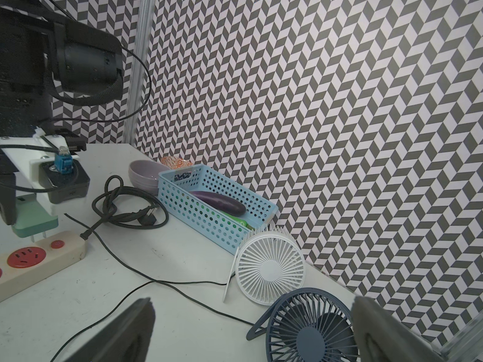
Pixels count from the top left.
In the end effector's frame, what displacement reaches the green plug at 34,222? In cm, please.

28.4 centimetres to the left, 7.8 centimetres down and 16.5 centimetres forward

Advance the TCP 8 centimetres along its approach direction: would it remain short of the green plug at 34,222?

yes

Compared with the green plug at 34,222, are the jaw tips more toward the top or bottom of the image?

bottom

